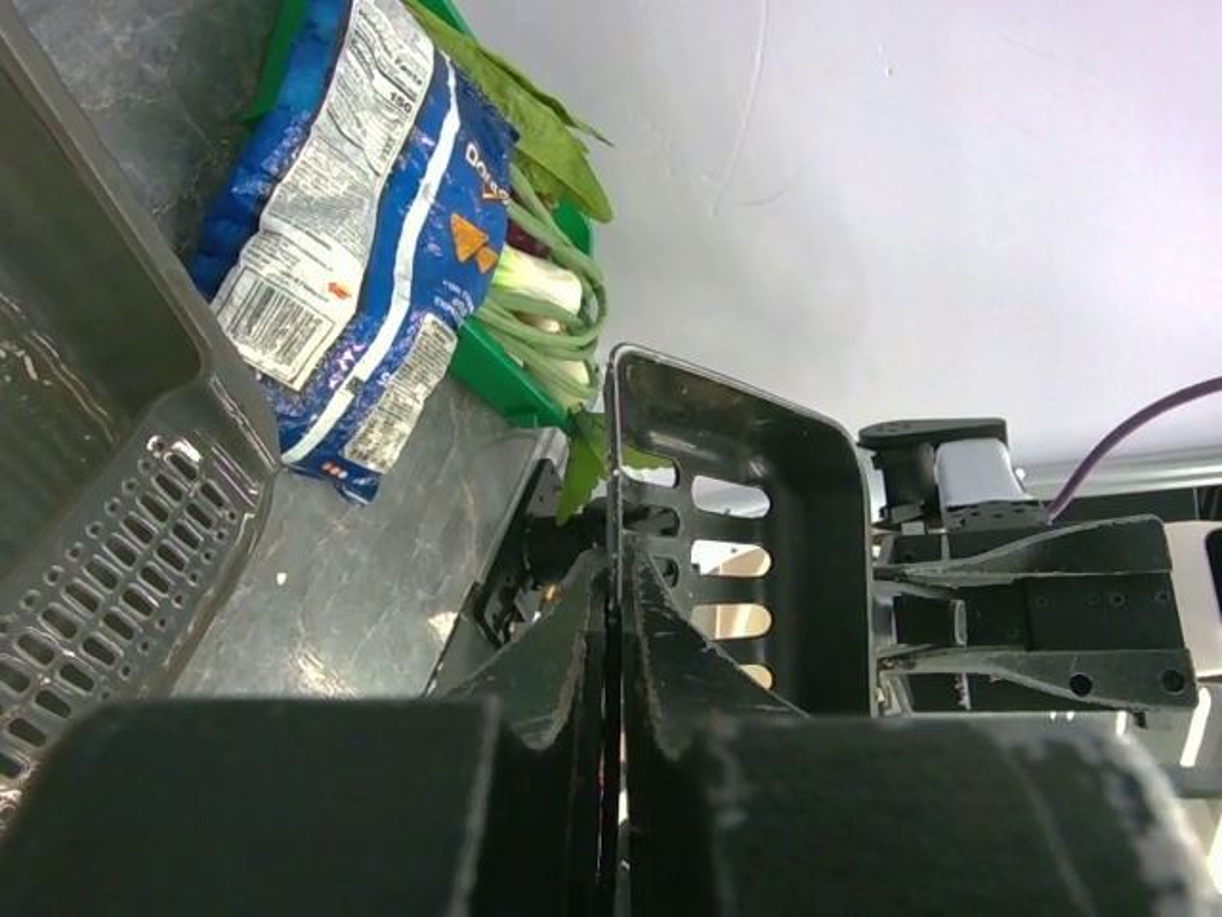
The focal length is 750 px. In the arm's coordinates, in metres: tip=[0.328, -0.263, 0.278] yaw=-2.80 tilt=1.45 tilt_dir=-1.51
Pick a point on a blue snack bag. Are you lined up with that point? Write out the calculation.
Blue snack bag: at (354, 230)
Spot straight below the gripper: (1, 633)
Error right in the picture ≈ 0.103 m
Error up in the picture ≈ 0.227 m
Picture right, in the arm's axes = (cos(yaw), sin(yaw)) = (cos(-2.80), sin(-2.80)) = (-0.942, -0.335)
Picture up, in the arm's axes = (-sin(yaw), cos(yaw)) = (0.335, -0.942)
Move = error right · picture right + error up · picture up = 0.103 · (-0.942, -0.335) + 0.227 · (0.335, -0.942) = (-0.021, -0.248) m
Target = tip + move = (0.328, -0.263) + (-0.021, -0.248) = (0.307, -0.511) m
Length of the move = √((-0.021)² + (-0.248)²) = 0.249 m
Lined up (within 0.02 m)? 0.249 ≥ 0.02, so no
